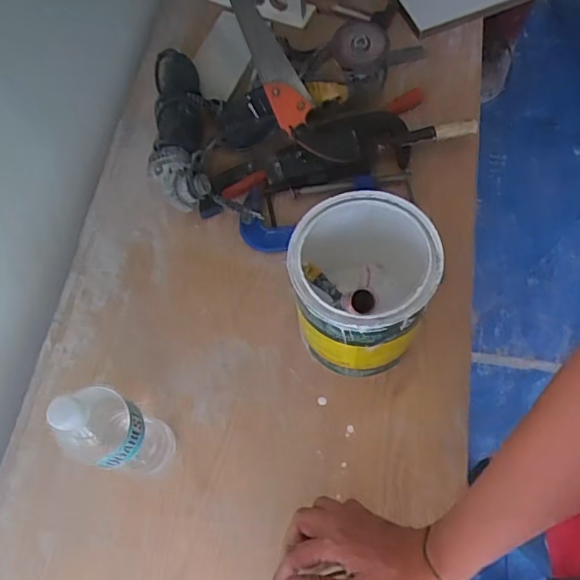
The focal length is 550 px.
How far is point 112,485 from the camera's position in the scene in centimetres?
70.5

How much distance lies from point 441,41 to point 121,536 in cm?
91.7

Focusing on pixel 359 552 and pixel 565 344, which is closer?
pixel 359 552

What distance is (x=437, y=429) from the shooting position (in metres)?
0.709

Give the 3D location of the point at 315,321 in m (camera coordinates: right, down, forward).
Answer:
(0.028, 0.034, 0.603)

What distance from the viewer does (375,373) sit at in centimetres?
74.1

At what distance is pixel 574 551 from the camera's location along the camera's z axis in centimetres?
45.1

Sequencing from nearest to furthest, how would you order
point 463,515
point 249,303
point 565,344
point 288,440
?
point 463,515, point 288,440, point 249,303, point 565,344

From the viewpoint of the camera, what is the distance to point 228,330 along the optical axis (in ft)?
2.586

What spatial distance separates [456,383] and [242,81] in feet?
1.888

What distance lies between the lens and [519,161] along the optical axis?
62.18 inches

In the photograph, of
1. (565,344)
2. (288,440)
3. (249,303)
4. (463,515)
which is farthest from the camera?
(565,344)

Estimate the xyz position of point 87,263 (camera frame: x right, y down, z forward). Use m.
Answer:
(-0.308, -0.040, 0.835)

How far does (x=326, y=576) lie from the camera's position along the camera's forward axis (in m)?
0.458

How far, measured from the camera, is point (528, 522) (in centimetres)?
39.6

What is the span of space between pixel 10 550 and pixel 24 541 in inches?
0.75

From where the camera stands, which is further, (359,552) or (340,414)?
(340,414)

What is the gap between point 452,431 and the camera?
70.6 centimetres

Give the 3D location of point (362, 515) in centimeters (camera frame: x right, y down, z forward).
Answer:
(6.6, 20.5, 50.1)

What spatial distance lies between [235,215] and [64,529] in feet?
1.563

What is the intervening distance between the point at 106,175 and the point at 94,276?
17.8cm

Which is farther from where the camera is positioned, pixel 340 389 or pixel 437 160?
pixel 437 160

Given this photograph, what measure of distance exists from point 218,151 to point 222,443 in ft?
1.415
